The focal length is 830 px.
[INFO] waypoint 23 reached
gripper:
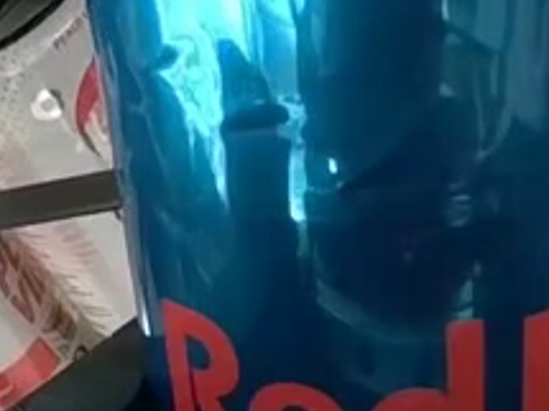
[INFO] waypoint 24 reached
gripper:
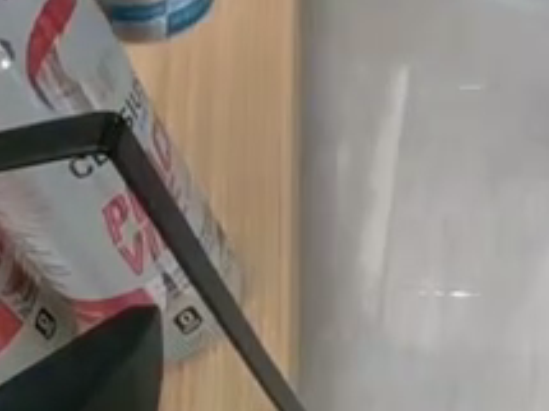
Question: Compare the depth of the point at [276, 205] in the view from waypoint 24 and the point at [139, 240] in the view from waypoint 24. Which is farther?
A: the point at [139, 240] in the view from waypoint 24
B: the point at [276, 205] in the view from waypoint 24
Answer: B

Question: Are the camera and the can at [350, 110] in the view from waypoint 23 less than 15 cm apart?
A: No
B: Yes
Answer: B

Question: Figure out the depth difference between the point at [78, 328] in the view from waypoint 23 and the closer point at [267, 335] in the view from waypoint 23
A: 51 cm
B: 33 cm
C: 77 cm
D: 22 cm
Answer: D

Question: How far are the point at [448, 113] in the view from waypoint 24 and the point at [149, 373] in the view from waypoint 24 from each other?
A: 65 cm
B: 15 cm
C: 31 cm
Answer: C

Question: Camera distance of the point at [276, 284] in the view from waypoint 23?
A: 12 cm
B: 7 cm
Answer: B

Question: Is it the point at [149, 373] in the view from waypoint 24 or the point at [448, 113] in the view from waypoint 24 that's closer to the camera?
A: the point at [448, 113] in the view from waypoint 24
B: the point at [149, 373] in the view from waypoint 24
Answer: B

